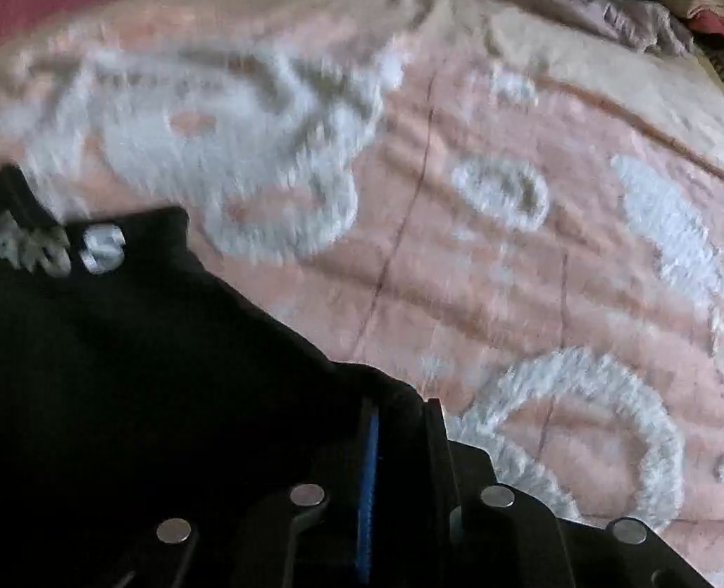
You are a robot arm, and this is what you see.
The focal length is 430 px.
1. Is the spot at <72, 174> nearer the camera than the spot at <103, 358> is?
a) No b) Yes
a) No
2. Verify: the spot at <629, 327> has smaller depth from the camera than the spot at <94, 104>.
a) Yes b) No
a) Yes
3. Between the spot at <72, 174> and the spot at <103, 358>, what's the distance?
a) 29.1 centimeters b) 13.3 centimeters
b) 13.3 centimeters
4. Range to the spot at <144, 276>?
a) 10.8 centimeters b) 15.4 centimeters
b) 15.4 centimeters
5. Need depth of the spot at <251, 289> from the camera.
a) 6.8 centimeters b) 10.6 centimeters c) 16.6 centimeters d) 4.4 centimeters
c) 16.6 centimeters
6. Q: distance between the spot at <537, 341> and the spot at <251, 289>?
a) 11.6 centimeters b) 3.7 centimeters c) 6.5 centimeters
a) 11.6 centimeters
7. What's the distance to the spot at <537, 341> from the camera position?
a) 9.6 centimeters b) 16.3 centimeters
b) 16.3 centimeters
